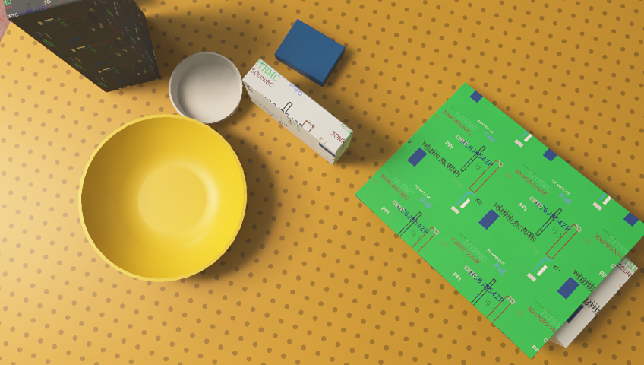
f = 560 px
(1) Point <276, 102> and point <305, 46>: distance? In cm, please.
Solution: around 10 centimetres
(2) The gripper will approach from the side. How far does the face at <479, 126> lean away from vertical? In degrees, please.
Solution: around 78 deg
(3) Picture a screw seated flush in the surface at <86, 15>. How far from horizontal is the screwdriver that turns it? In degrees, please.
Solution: around 0 deg
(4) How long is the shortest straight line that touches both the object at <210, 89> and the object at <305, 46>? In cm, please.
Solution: around 4 centimetres
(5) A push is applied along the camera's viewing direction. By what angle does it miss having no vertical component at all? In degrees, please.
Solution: around 83 deg
